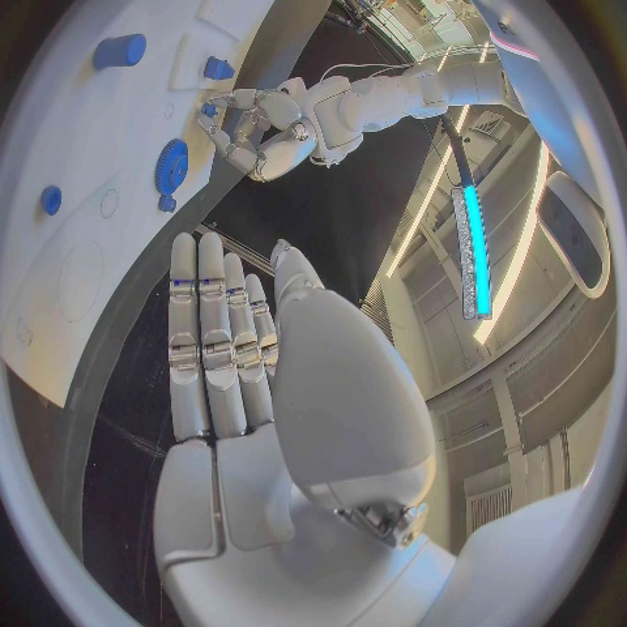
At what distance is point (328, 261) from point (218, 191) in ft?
2.64

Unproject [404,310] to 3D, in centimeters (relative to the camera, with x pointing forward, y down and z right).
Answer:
(218.8, -1.8, 132.8)

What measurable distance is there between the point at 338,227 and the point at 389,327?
3.719 ft

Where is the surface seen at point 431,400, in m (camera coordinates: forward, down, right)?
(1.663, 0.834, 1.465)

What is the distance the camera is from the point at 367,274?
1.16 m

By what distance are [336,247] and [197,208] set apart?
872 mm

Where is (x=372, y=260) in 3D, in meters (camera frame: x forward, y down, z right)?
(1.110, -0.275, 0.441)

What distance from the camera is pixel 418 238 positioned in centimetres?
260.4

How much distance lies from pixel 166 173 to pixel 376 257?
1162mm

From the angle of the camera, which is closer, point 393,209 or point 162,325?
point 162,325

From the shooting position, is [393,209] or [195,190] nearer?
[195,190]

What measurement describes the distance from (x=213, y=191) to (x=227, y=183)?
11.1 centimetres

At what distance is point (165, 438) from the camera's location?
1.542 ft

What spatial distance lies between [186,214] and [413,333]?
246.3cm

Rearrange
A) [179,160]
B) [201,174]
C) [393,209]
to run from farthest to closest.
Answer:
[393,209]
[201,174]
[179,160]

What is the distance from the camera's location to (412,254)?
272.9 centimetres

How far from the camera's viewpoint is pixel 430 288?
7.807ft

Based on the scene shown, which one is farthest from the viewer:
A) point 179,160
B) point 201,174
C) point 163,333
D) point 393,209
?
point 393,209

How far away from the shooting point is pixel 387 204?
3.077 ft

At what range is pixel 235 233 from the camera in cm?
102.6

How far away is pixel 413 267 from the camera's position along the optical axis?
2.69 metres

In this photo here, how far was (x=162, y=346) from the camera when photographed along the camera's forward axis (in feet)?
1.88
